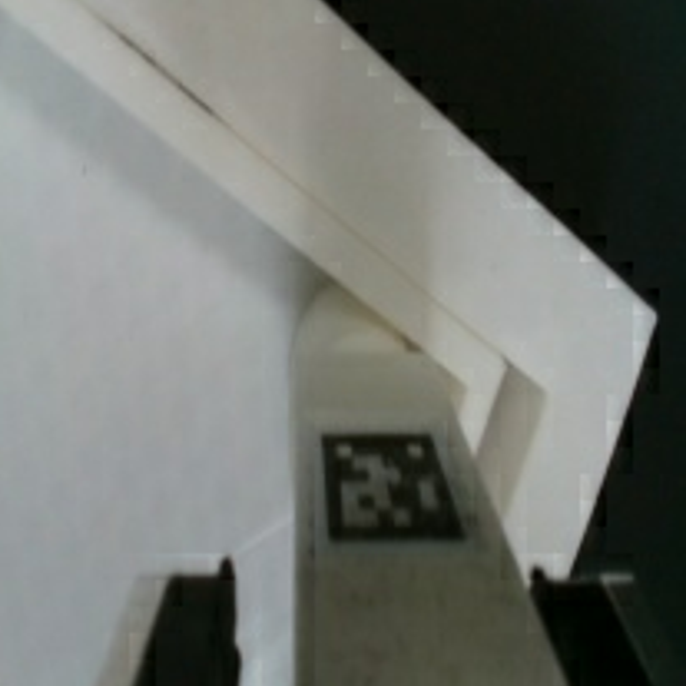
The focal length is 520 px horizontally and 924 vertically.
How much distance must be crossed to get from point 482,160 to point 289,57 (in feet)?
0.136

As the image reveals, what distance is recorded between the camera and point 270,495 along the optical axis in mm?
148

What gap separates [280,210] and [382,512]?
0.163 feet

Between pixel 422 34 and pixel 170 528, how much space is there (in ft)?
0.332

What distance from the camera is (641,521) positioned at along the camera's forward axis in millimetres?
164

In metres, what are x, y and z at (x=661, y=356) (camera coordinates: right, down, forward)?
(0.094, 0.002, 0.154)

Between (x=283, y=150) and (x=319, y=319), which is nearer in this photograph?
(x=283, y=150)

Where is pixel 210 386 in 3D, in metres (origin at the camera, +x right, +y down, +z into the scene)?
(-0.036, 0.007, 0.141)

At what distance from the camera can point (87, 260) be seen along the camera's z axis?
0.436 feet

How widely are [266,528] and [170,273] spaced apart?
48mm

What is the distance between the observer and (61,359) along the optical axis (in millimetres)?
137

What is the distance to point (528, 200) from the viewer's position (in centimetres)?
11.2

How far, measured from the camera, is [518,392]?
126 mm

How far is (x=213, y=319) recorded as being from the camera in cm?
13.8

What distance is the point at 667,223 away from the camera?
0.147 meters

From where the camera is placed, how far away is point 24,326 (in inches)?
5.30

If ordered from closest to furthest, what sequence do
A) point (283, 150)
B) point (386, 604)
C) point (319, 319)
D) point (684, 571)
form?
1. point (386, 604)
2. point (283, 150)
3. point (319, 319)
4. point (684, 571)

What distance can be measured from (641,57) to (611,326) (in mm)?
47

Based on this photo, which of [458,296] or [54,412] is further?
[54,412]

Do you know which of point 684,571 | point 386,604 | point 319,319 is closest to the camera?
point 386,604

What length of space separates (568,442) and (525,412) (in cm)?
1.1

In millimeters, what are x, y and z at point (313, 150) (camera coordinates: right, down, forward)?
(-6, -22, 106)
